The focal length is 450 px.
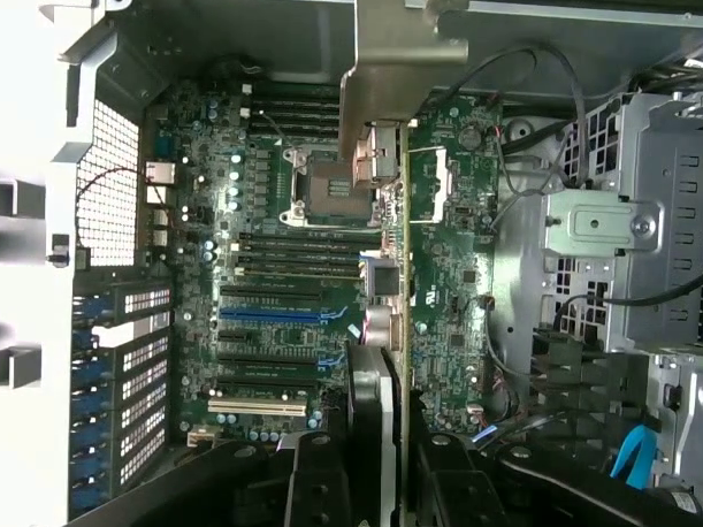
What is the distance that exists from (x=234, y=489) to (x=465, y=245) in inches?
13.73

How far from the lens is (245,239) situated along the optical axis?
39.7 centimetres

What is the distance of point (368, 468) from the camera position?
11.7cm

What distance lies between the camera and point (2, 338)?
0.413 metres

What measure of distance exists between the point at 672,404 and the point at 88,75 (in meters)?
0.449

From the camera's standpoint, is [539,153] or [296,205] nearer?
[296,205]

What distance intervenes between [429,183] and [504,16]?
0.159 meters

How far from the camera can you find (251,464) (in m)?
0.094

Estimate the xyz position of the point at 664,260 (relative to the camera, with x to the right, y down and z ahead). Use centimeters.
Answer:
(23.4, -0.2, 33.7)

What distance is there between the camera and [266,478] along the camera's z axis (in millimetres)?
98

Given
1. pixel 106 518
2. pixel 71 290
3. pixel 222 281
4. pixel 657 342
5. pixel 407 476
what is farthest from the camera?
pixel 222 281

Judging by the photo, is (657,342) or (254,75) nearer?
(657,342)

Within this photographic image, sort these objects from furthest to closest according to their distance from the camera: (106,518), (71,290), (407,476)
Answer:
(71,290)
(407,476)
(106,518)

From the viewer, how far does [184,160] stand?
390 mm

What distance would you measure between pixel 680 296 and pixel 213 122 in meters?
0.401

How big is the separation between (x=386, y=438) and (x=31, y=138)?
18.11 inches

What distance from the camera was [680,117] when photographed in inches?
12.30

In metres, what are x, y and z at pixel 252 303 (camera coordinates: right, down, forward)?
(-0.088, 0.035, 0.403)

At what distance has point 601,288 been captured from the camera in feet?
1.151

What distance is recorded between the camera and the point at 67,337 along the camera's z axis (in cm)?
25.4

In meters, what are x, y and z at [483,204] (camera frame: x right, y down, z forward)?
(0.119, -0.053, 0.410)

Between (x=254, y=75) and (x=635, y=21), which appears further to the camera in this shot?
(x=254, y=75)

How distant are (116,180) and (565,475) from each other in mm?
340
